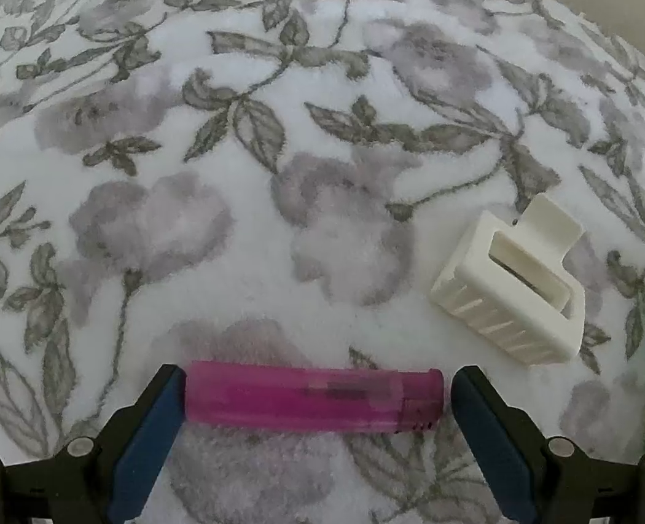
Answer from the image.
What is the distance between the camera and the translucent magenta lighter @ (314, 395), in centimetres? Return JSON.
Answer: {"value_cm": 10.6}
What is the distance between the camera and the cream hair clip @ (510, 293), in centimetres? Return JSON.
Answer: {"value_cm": 10.3}
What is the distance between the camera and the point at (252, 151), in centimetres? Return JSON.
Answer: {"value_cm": 14.7}
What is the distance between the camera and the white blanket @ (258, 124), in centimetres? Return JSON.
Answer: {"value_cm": 15.1}
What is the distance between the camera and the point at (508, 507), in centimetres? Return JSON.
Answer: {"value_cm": 6.5}
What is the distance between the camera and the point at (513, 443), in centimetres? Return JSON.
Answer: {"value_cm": 7.3}
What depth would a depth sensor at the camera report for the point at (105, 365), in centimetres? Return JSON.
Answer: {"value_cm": 11.4}
